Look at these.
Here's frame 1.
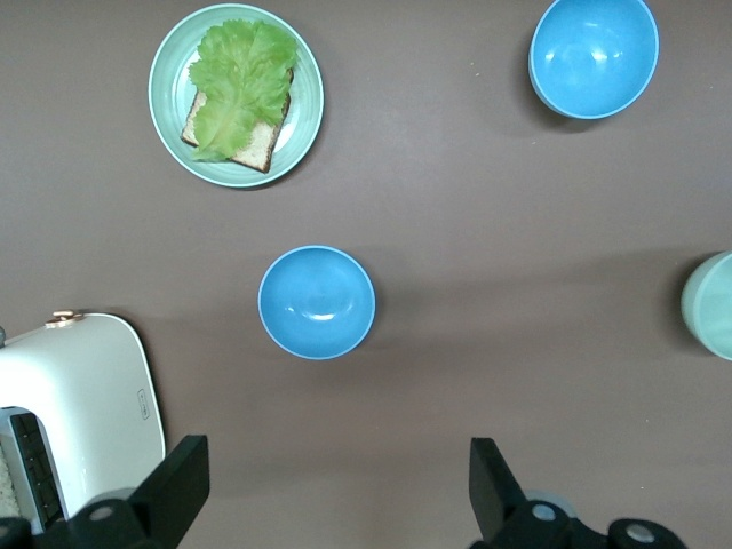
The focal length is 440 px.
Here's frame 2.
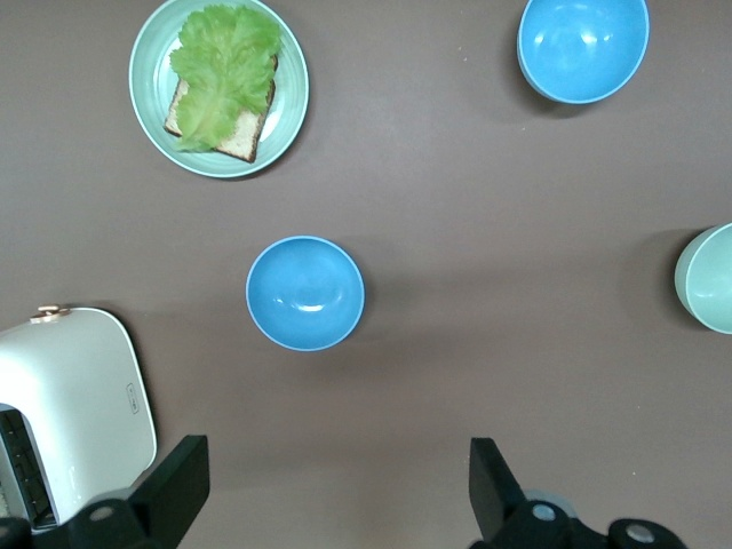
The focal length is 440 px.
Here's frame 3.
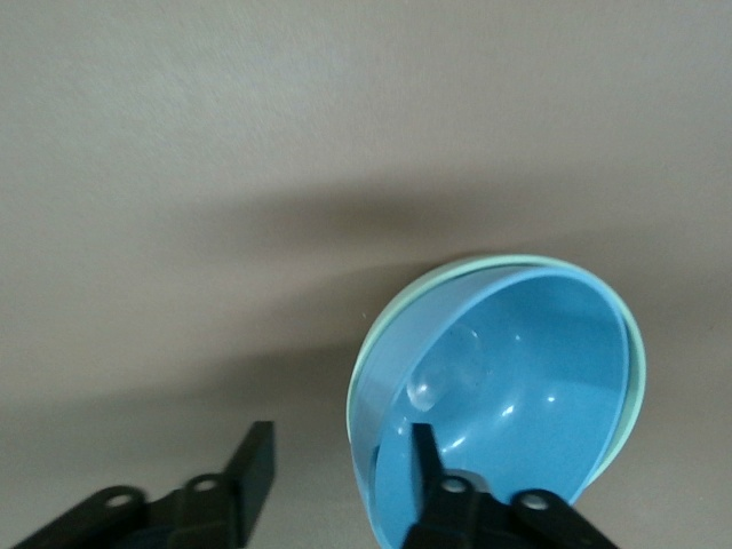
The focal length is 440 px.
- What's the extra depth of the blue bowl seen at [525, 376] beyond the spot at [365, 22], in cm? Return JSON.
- {"value_cm": 3.5}
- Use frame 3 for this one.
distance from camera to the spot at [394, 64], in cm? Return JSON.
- {"value_cm": 19.9}
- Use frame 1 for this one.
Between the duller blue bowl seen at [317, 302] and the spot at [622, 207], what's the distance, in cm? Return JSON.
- {"value_cm": 39.3}
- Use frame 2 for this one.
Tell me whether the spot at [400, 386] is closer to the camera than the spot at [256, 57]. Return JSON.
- {"value": false}
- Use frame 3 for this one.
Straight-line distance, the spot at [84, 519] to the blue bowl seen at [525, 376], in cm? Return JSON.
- {"value_cm": 19.3}
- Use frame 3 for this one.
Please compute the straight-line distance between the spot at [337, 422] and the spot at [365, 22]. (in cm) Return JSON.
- {"value_cm": 20.1}
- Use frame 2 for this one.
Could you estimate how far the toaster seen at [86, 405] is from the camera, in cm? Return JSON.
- {"value_cm": 45.7}
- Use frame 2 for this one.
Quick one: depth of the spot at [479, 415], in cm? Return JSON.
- {"value_cm": 58.7}
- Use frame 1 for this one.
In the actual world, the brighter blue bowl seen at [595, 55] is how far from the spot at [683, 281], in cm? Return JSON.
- {"value_cm": 29.8}
